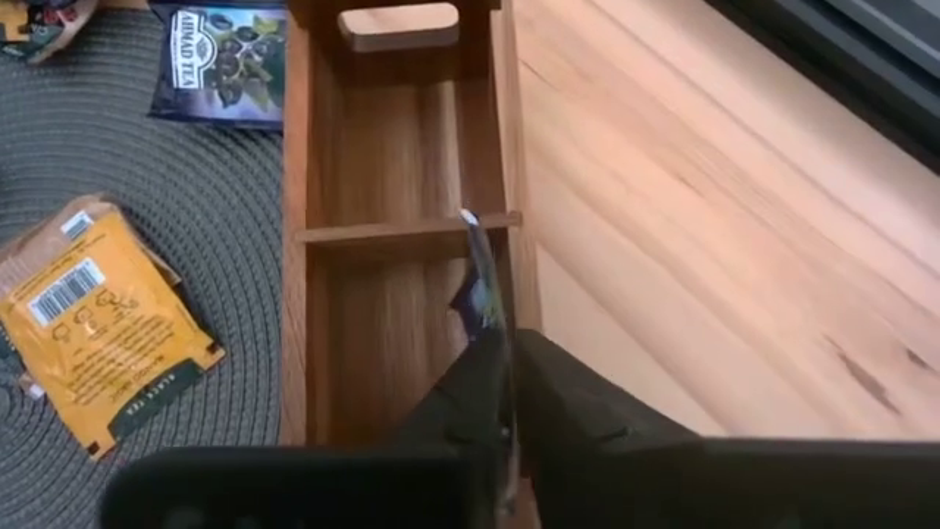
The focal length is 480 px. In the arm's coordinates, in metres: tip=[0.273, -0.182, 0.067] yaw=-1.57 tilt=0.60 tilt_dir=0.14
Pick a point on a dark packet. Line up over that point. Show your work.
Dark packet: at (223, 72)
Spot straight below the gripper: (512, 361)
Gap right in the picture ≈ -0.118 m
Gap up in the picture ≈ 0.118 m
Picture right, in the arm's axes = (cos(yaw), sin(yaw)) = (cos(-1.57), sin(-1.57)) = (0.001, -1.000)
Picture up, in the arm's axes = (-sin(yaw), cos(yaw)) = (1.000, 0.001)
Move = gap right * picture right + gap up * picture up = -0.118 * (0.001, -1.000) + 0.118 * (1.000, 0.001) = (0.118, 0.118) m
Target = tip + move = (0.273, -0.182) + (0.118, 0.118) = (0.391, -0.064) m
Length of the move = sqrt(0.118^2 + 0.118^2) = 0.167 m
Lined up before the move (within 0.02 m)? 0.167 >= 0.02, so no
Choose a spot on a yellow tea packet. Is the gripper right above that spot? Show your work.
Yellow tea packet: at (109, 340)
Spot straight below the gripper: (512, 361)
Gap right in the picture ≈ -0.158 m
Gap up in the picture ≈ 0.008 m
Picture right, in the arm's axes = (cos(yaw), sin(yaw)) = (cos(-1.57), sin(-1.57)) = (0.001, -1.000)
Picture up, in the arm's axes = (-sin(yaw), cos(yaw)) = (1.000, 0.001)
Move = gap right * picture right + gap up * picture up = -0.158 * (0.001, -1.000) + 0.008 * (1.000, 0.001) = (0.008, 0.158) m
Target = tip + move = (0.273, -0.182) + (0.008, 0.158) = (0.281, -0.024) m
Length of the move = sqrt(0.008^2 + 0.158^2) = 0.158 m
Lined up (within 0.02 m)? 0.158 >= 0.02, so no
